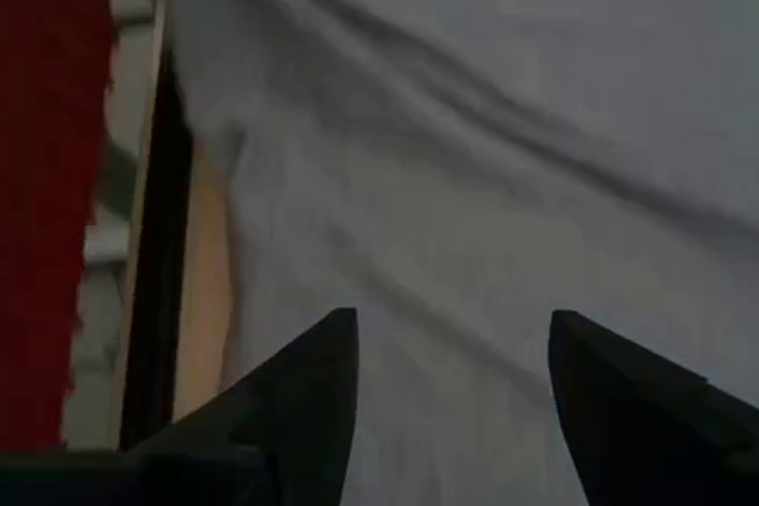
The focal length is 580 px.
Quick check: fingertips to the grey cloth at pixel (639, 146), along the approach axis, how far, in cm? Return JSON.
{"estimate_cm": 24.0}
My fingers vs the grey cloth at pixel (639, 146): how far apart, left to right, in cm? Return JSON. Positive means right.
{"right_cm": 12.3}
